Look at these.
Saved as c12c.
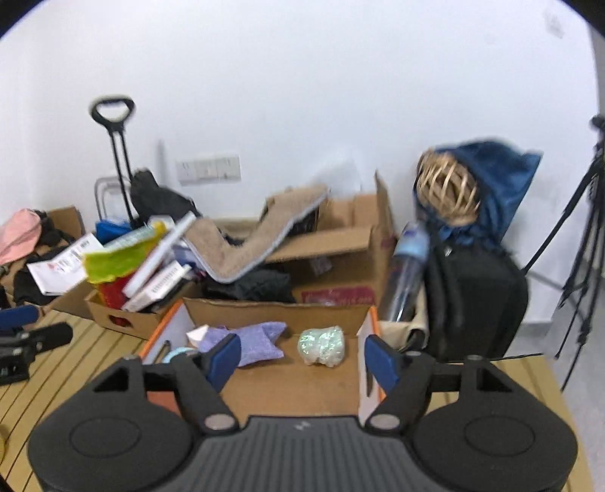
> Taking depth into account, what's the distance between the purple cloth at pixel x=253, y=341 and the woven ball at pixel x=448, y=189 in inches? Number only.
23.5
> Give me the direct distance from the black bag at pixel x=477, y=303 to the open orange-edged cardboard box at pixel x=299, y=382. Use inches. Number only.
16.8
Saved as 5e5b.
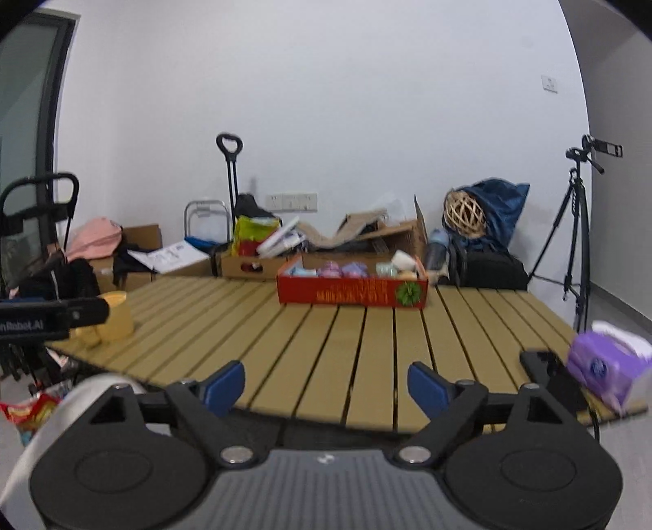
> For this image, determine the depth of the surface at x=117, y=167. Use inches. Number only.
58.8
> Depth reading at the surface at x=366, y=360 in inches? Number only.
17.5
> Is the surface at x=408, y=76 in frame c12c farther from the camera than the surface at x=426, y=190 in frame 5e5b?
no
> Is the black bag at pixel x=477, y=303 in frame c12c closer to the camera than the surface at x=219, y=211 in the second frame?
yes
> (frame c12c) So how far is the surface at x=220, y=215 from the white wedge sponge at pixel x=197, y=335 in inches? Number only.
24.9
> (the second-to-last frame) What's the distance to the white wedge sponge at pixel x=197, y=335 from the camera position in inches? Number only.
17.4
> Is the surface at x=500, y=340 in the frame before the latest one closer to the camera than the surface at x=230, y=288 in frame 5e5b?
yes
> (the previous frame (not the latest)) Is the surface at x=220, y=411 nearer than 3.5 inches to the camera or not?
yes
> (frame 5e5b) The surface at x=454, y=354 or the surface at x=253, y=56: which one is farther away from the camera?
surface at x=253, y=56
